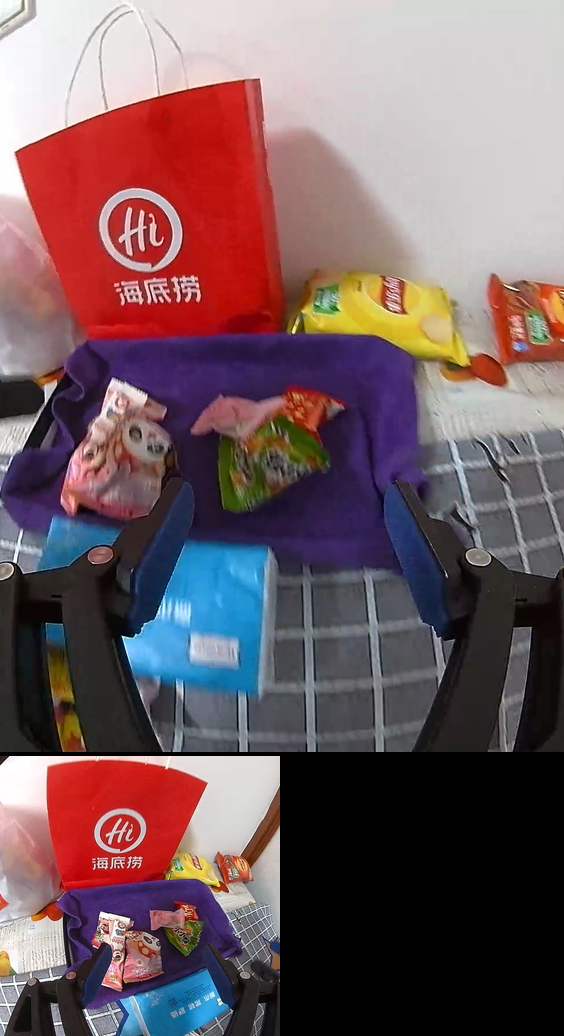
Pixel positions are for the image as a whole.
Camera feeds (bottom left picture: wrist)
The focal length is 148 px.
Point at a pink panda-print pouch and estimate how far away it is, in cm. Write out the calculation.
Position in the image: (144, 955)
Opposite edges: (125, 957), (161, 957)
Size in pixels = 161 - 125 = 36 px
Actual size: about 5.6 cm
Depth = focal length * actual size / size in pixels = 148 * 5.6 / 36 = 23.0 cm
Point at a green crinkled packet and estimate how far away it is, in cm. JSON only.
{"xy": [185, 936], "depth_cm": 27.5}
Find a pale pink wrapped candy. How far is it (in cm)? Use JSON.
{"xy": [166, 919], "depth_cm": 28.6}
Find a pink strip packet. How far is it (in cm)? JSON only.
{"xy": [116, 953], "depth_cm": 21.5}
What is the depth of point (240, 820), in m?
0.41
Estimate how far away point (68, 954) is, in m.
0.19
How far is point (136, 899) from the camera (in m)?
0.32
